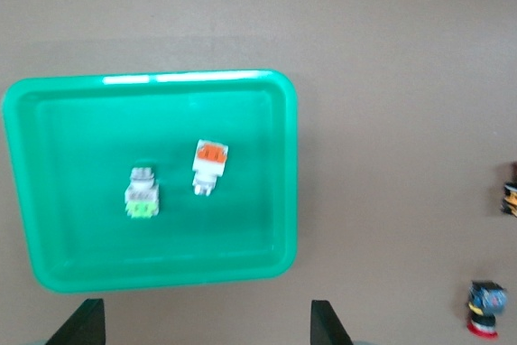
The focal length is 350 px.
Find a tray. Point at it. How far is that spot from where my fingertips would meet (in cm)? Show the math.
Where the fingertips would meet: pixel (209, 307), depth ≈ 16.4 cm
Tray: pixel (157, 273), depth ≈ 45.3 cm
Ahead = object depth − fingertip depth = 45.3 − 16.4 = 28.9 cm
Right of the fingertips ≈ -8.5 cm
Down from the fingertips ≈ 6.4 cm
Total distance = √(ahead² + right² + down²) = √(28.9² + (-8.5)² + 6.4²) = 30.8 cm
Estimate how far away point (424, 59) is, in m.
0.439
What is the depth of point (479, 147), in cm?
47.4
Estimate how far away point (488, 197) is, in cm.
49.2
